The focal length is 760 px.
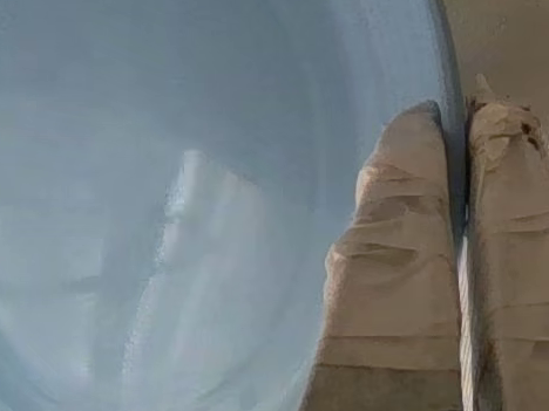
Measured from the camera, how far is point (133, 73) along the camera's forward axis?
7.43 inches

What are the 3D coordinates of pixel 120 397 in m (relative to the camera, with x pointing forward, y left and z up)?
(0.201, 0.037, -0.048)

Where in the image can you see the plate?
(86, 148)

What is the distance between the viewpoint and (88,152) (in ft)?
0.649

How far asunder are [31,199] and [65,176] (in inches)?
0.52

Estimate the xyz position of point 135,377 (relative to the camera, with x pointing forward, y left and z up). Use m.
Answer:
(0.198, 0.033, -0.043)

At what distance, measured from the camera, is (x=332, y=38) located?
0.514 feet

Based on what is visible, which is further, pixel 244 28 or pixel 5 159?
pixel 5 159

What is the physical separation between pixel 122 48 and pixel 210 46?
26 millimetres

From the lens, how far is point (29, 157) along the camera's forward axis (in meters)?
0.208

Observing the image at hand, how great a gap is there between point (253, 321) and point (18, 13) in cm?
10.1

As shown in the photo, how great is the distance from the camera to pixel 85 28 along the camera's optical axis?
0.637 ft

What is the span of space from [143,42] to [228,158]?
0.036 m

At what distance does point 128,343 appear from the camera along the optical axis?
0.198 m

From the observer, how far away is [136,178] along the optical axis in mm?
191

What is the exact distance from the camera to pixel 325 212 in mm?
165
